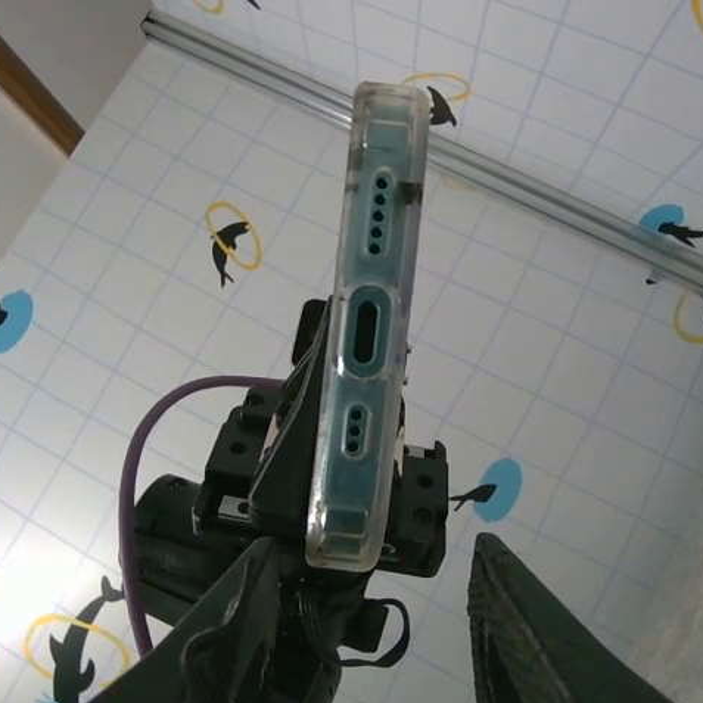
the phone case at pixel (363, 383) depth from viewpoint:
8.1 cm
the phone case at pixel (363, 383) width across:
1.1 cm
